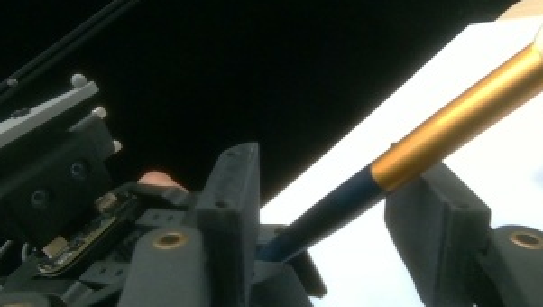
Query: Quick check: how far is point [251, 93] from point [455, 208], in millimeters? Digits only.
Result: 948
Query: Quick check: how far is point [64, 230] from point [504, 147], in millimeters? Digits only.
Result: 326
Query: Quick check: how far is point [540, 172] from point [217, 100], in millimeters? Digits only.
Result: 784
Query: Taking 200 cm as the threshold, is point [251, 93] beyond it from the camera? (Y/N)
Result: N
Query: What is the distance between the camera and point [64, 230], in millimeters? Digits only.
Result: 173
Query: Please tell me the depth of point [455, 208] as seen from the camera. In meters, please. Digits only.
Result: 0.067
